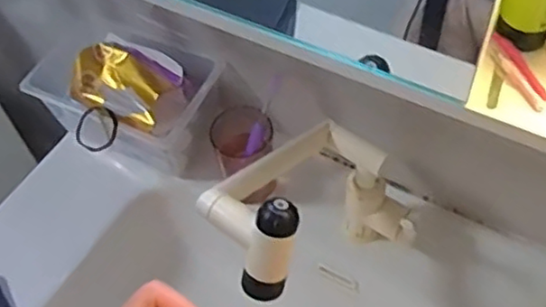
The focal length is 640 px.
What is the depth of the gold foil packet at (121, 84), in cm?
73.5
